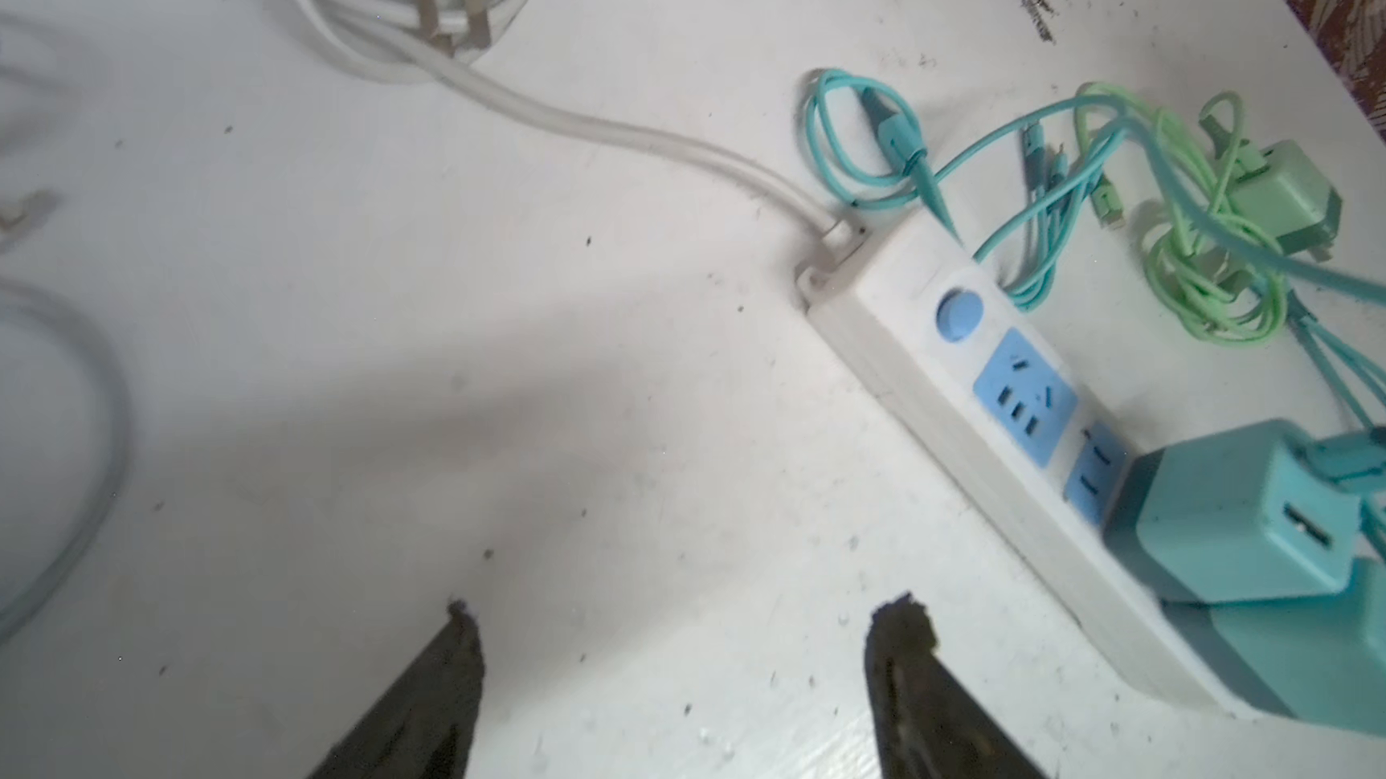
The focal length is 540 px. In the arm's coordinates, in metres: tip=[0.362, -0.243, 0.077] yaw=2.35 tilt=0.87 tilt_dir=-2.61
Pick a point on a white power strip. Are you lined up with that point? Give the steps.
White power strip: at (911, 312)
Going straight down, the gripper lands at: (599, 606)
Gap right in the picture: about 0.094 m
Gap up in the picture: about 0.083 m
Picture right, in the arm's axes = (cos(yaw), sin(yaw)) = (cos(2.35), sin(2.35)) = (-0.703, 0.711)
Picture up, in the arm's axes = (-sin(yaw), cos(yaw)) = (-0.711, -0.703)
Move = gap right * picture right + gap up * picture up = 0.094 * (-0.703, 0.711) + 0.083 * (-0.711, -0.703) = (-0.125, 0.008) m
Target = tip + move = (0.362, -0.243) + (-0.125, 0.008) = (0.237, -0.235) m
Distance to move = sqrt((-0.125)^2 + 0.008^2) = 0.125 m
Lined up (within 0.02 m)? 0.125 >= 0.02, so no
